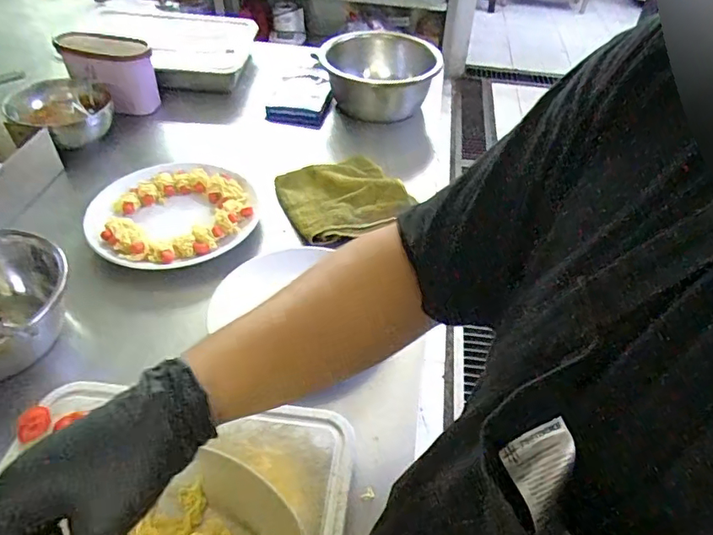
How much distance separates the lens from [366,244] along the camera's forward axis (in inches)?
15.39

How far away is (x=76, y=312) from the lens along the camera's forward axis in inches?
28.67

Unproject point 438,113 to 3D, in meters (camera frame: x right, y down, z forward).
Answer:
(0.177, -0.333, 1.112)

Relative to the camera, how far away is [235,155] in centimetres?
115.1

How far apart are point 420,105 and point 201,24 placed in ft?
2.164

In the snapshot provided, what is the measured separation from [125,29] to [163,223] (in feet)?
2.697

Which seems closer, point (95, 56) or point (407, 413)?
point (407, 413)

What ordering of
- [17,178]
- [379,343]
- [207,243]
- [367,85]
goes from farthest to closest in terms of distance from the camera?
1. [367,85]
2. [17,178]
3. [207,243]
4. [379,343]

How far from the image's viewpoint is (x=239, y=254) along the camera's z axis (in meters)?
0.800

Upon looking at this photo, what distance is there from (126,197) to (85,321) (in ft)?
0.763

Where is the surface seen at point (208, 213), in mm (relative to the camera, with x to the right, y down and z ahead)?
(-244, -90, 870)

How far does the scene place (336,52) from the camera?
1088mm

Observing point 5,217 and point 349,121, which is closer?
point 5,217

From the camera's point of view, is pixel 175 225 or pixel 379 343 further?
pixel 175 225

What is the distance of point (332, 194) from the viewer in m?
0.881

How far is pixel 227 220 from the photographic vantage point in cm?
82.1

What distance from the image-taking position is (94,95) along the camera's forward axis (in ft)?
3.508

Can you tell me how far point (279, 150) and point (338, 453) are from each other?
0.757m

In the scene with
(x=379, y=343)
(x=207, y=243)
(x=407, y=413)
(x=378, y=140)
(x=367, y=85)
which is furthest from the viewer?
(x=378, y=140)

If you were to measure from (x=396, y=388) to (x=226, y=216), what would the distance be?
1.293ft

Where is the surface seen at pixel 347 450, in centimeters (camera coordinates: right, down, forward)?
(-0.9, 19.1, 54.2)

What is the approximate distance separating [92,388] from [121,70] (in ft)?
2.625

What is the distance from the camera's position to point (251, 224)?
2.729ft
